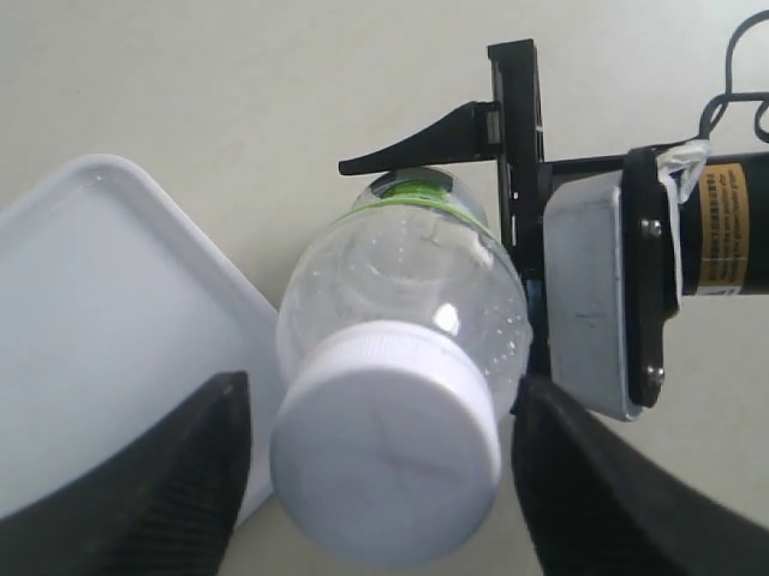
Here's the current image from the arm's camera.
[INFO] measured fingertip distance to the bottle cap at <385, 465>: 3 cm
